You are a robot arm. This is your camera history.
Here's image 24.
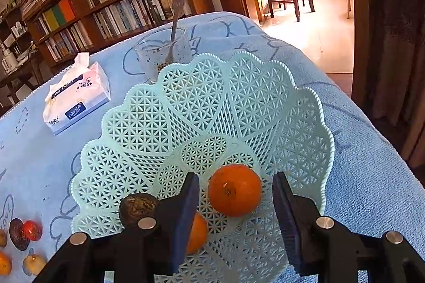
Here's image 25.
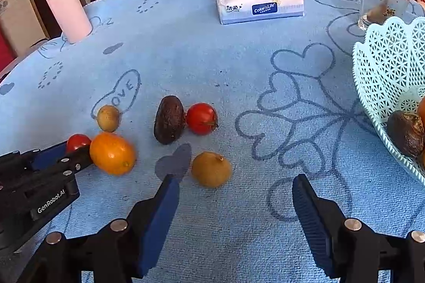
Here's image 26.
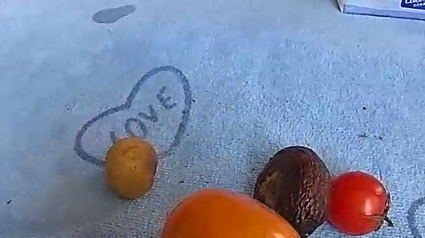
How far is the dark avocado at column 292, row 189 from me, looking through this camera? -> about 156 mm
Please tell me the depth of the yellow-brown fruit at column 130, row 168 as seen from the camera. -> about 179 mm
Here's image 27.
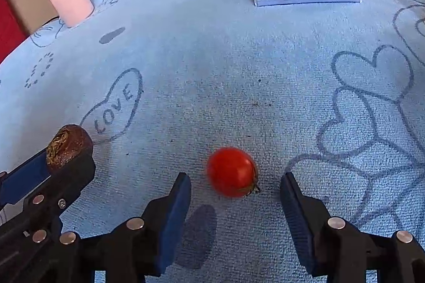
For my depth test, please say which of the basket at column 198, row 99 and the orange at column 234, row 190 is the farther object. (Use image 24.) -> the basket
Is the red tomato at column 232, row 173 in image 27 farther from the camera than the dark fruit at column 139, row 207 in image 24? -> no
